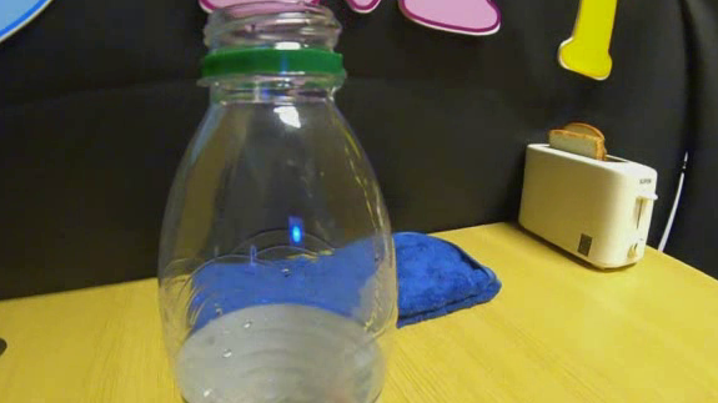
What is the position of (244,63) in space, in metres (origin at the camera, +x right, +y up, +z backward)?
(-0.021, 0.031, -0.072)

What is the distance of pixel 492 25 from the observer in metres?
0.462

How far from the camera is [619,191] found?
469 mm

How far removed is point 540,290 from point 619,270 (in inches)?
7.54

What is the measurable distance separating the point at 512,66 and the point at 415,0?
0.632 ft

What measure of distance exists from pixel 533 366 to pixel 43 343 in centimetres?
48.5

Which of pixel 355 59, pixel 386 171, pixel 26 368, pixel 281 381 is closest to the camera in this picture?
pixel 281 381

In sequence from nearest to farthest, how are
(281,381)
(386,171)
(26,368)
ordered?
(281,381) → (26,368) → (386,171)

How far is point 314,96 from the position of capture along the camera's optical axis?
8.0cm

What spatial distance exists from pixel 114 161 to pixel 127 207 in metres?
0.063

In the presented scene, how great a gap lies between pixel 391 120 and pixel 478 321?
278 millimetres

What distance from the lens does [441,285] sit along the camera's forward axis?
0.408 meters

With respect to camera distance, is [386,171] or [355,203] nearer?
[355,203]

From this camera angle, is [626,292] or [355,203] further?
[626,292]

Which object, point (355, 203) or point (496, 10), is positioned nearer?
point (355, 203)

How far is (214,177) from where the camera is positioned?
0.073 m

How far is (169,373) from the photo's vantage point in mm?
286

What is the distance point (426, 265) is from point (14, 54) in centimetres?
49.9

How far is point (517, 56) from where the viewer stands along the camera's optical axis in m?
0.518

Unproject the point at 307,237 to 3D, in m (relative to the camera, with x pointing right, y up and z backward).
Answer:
(-0.009, -0.007, -0.073)

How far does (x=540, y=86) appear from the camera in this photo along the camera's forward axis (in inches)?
22.25

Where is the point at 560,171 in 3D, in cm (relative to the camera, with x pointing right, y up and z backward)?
(31.0, 6.4, -56.6)

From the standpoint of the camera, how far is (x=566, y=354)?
329mm
